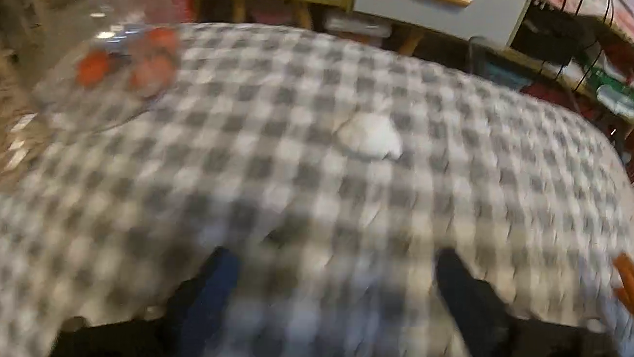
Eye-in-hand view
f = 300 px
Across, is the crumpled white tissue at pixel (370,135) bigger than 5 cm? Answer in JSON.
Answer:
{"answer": false}
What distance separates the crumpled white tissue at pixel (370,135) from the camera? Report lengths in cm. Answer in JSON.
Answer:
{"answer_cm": 18.9}
